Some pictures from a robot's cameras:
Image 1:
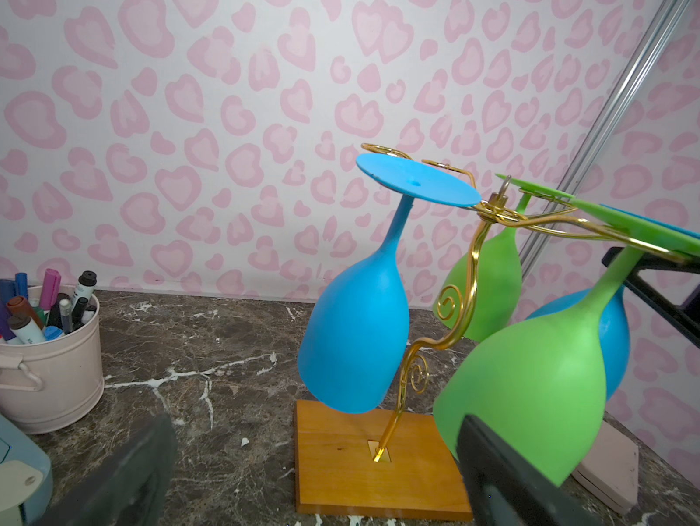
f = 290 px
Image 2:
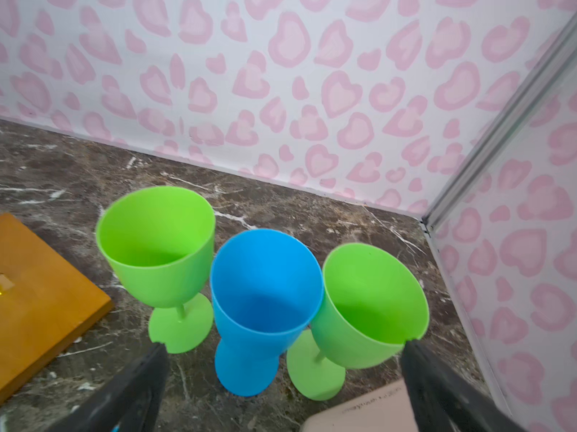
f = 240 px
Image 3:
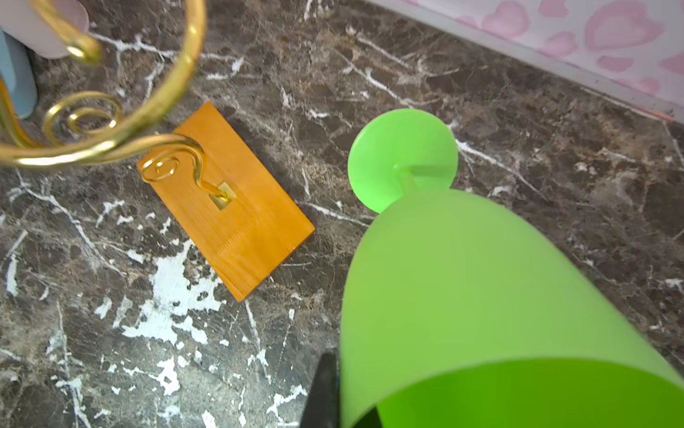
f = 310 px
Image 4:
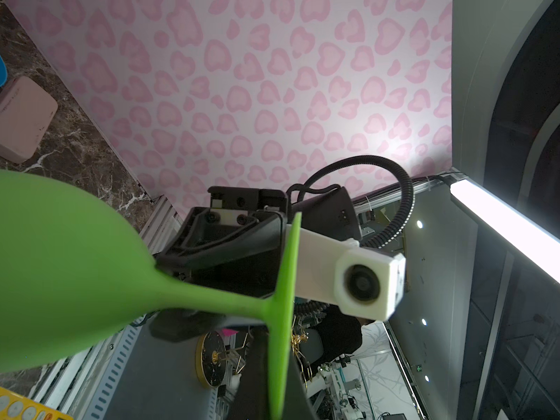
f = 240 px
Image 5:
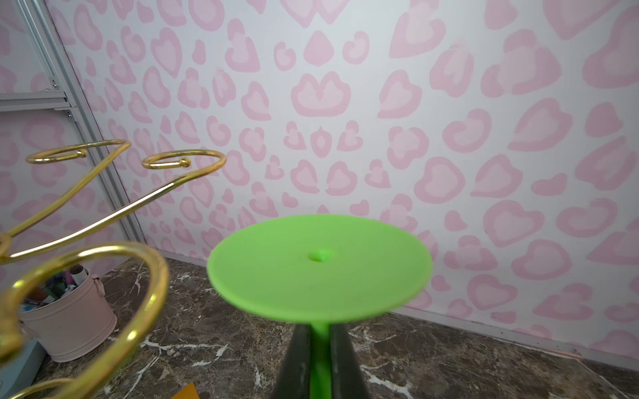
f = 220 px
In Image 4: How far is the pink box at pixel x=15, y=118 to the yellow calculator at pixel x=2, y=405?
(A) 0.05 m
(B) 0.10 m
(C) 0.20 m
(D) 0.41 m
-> D
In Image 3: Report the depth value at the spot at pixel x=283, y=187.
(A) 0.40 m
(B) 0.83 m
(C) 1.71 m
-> A
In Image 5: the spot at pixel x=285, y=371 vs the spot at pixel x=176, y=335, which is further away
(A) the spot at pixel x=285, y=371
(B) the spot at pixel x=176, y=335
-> B
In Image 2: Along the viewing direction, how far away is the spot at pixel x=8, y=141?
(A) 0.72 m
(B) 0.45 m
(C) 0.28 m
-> B
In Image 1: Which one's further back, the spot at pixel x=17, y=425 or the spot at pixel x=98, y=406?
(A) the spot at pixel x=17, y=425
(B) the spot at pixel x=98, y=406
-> B
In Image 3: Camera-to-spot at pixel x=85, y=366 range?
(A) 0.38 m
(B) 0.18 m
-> A
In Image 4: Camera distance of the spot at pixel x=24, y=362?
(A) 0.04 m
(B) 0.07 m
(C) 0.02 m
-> B
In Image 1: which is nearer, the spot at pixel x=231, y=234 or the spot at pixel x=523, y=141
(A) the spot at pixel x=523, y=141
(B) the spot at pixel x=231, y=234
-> B
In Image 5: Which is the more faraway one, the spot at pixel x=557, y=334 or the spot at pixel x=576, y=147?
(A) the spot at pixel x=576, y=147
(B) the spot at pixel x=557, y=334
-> B
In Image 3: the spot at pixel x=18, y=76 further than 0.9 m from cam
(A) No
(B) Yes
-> A
